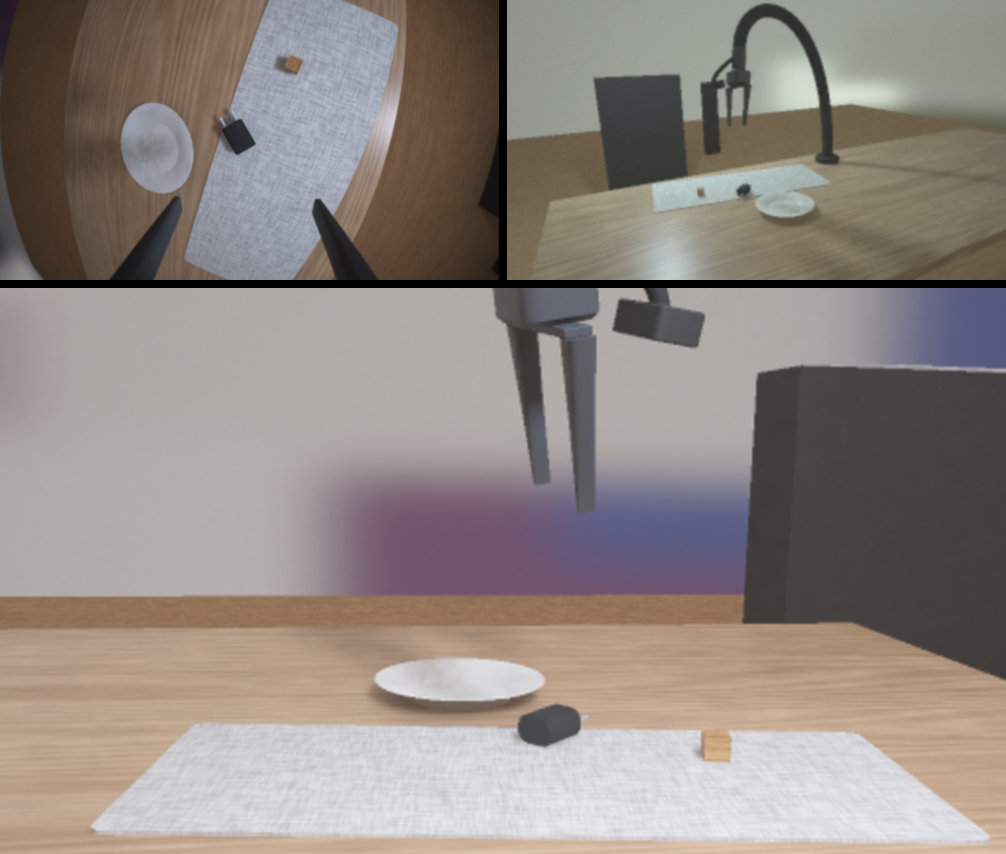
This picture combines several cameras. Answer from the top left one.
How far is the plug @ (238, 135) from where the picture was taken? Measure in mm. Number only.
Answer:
282
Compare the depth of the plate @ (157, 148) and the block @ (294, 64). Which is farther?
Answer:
plate
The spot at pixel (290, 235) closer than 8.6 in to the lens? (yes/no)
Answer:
No.
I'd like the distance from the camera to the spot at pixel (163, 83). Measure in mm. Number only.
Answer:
320
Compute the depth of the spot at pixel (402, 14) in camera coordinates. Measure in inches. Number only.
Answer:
9.1
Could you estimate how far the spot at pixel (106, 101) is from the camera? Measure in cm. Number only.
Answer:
35.0
